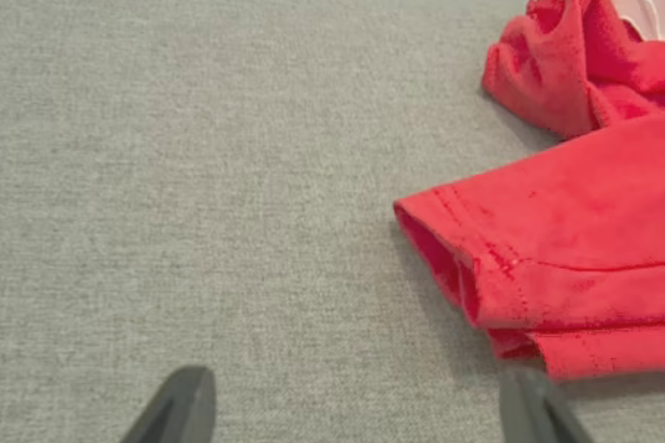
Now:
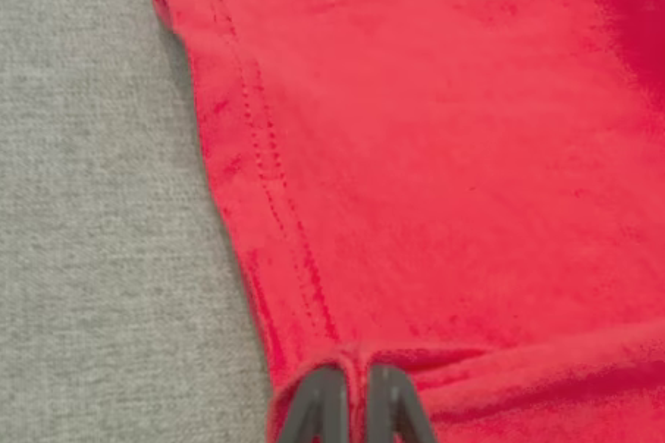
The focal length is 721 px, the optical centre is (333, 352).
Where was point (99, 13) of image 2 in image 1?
out of view
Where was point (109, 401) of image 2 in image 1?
[162, 144]
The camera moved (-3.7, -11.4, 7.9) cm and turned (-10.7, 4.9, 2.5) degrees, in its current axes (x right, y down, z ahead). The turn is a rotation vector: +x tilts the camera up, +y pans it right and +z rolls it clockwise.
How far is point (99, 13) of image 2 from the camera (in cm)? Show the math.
Match in image 1: out of view, so can't triangulate
Depth ≈ 19.2 cm
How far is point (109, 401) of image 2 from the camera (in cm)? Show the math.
Match in image 1: (162, 144)
Lens distortion: small
With the camera's turn undone = (162, 144) rotated by (10.7, -4.9, -2.5) degrees = (66, -10)
Disparity in y = -10 - 401 = -411 px
Pixels from centre = -10 - 352 = -362 px
Depth = (focal length · move down - pixels from centre · move ahead) / disparity = (721 · (-11.4) - (-362) · 7.9) / (-411) = (-8219.4 - (-2859.8)) / (-411) = -5359.6 / (-411) = 13.0 cm
